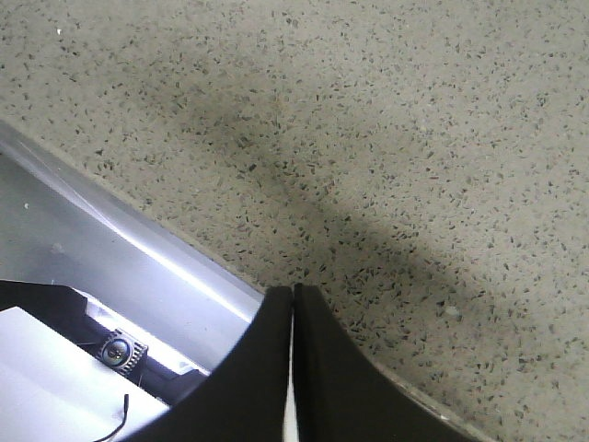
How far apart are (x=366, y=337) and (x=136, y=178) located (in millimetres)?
117

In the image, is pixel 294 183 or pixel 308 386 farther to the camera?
pixel 294 183

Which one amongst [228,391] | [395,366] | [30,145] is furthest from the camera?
[30,145]

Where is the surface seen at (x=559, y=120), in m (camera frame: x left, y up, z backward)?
(-0.129, 0.044, -0.221)

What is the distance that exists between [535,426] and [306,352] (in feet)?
0.477

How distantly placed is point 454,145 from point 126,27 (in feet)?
0.541

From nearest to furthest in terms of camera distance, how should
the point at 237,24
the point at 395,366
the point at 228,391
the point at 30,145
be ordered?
1. the point at 228,391
2. the point at 395,366
3. the point at 30,145
4. the point at 237,24

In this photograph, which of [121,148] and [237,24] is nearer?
[121,148]

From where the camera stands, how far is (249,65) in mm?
217

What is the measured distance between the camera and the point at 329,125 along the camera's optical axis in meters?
0.210

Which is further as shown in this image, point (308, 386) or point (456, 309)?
point (456, 309)

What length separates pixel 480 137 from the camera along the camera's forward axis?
0.705 feet

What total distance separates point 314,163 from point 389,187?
0.035 m

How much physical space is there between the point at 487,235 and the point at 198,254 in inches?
4.91

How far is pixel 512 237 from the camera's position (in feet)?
0.656

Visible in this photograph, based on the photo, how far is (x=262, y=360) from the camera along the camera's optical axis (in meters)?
0.078

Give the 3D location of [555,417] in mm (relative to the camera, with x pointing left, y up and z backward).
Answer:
(-104, -81, -179)

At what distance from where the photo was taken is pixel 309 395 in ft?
0.223

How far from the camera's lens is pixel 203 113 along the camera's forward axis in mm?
207

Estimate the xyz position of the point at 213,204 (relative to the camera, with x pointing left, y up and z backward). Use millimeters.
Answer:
(33, 2, -193)

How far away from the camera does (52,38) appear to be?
21.4cm

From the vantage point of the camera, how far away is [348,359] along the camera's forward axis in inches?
3.04

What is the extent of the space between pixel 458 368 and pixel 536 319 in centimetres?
4.0
